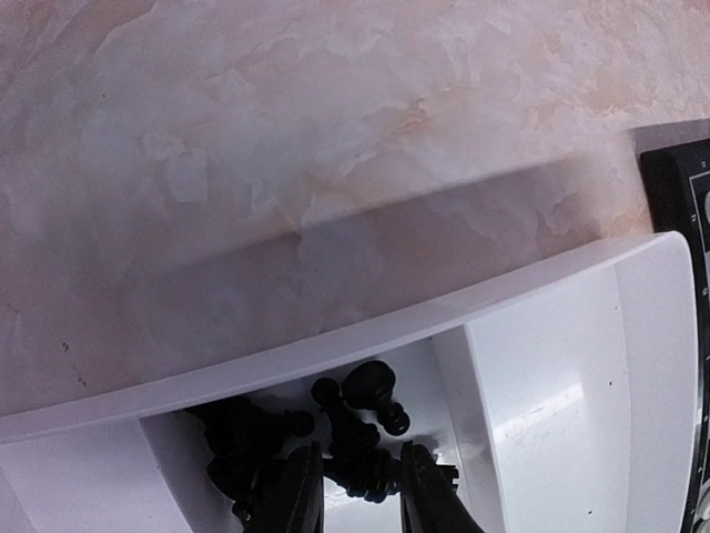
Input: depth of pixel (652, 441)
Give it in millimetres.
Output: Looks like 119mm.
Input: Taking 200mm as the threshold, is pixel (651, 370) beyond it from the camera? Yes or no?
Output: no
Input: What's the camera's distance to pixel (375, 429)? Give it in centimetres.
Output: Its depth is about 11.0cm.
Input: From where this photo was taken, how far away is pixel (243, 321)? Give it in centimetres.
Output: Pixel (243, 321) sits about 11.3cm away.
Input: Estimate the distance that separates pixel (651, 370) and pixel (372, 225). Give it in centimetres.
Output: They're about 11.9cm apart.
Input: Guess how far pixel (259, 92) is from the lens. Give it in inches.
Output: 4.4in, roughly.
